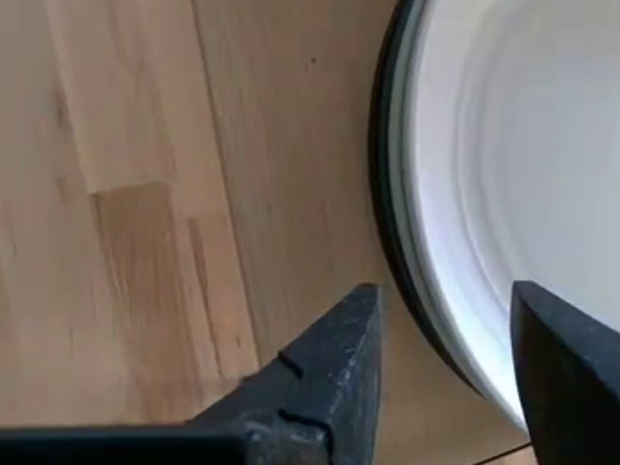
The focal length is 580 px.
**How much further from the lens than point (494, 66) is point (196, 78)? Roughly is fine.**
About 152 millimeters.

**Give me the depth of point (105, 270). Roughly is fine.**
About 315 millimeters.

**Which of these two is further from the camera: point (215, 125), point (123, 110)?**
Point (123, 110).

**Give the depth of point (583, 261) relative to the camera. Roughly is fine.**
About 176 millimeters.

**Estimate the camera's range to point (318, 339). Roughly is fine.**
About 80 millimeters.

